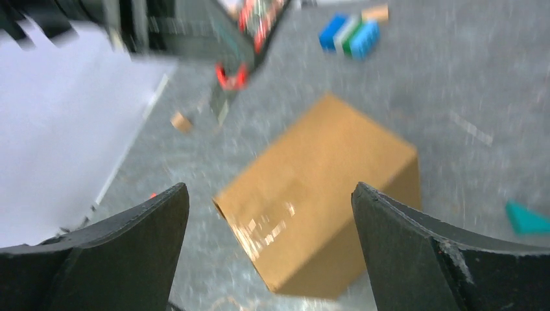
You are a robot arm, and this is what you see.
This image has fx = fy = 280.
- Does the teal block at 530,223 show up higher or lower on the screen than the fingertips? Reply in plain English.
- The teal block at 530,223 is lower in the shot.
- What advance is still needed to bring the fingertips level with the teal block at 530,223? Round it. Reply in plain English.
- The remaining forward travel before the fingers are even with the teal block at 530,223 is 5 cm.
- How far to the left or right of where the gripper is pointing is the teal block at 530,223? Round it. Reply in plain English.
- Compared with the fingertips, the teal block at 530,223 sits off to the side by 28 cm right.
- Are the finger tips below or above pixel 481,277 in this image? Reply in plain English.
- In the image, the finger tips are above pixel 481,277.
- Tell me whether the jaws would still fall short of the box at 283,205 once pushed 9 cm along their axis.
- No
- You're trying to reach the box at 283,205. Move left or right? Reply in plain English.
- To bring the tool in line with the box at 283,205, nudge it right.
